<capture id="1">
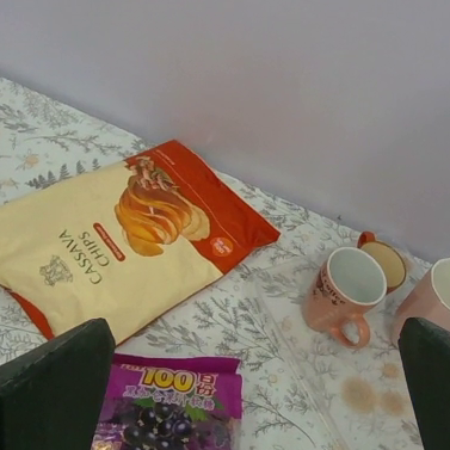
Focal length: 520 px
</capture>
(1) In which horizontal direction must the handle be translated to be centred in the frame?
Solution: left
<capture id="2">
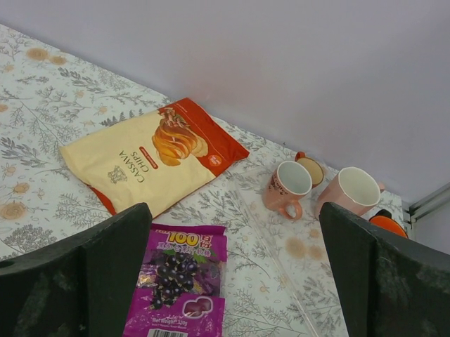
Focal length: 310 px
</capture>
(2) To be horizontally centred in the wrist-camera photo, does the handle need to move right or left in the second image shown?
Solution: left
